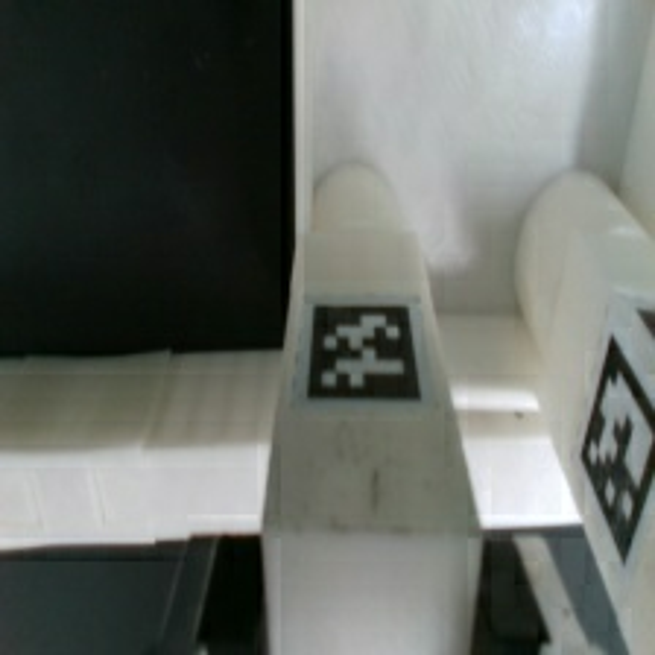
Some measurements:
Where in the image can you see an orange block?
I can't spot any orange block.

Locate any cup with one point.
I don't see the cup anywhere in the frame.

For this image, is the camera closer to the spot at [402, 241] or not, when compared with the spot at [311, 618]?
No

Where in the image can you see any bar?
[366, 352]

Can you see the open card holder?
No

